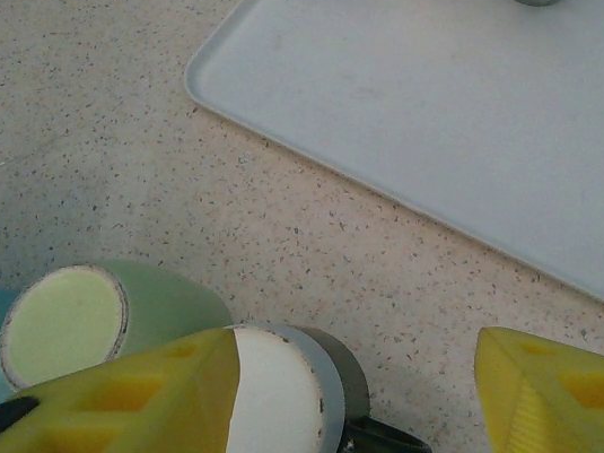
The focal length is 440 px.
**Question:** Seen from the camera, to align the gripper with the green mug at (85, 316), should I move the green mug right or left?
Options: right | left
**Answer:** right

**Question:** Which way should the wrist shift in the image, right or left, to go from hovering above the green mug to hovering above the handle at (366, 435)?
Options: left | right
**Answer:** right

